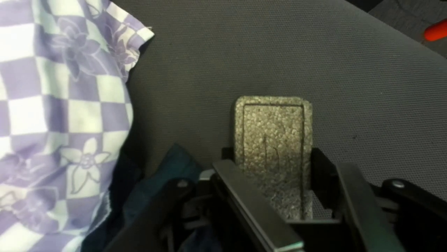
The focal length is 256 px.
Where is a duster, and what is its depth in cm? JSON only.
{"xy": [274, 132], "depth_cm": 16.2}
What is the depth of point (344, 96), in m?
0.198
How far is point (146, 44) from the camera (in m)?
0.198
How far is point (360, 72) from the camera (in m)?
0.199
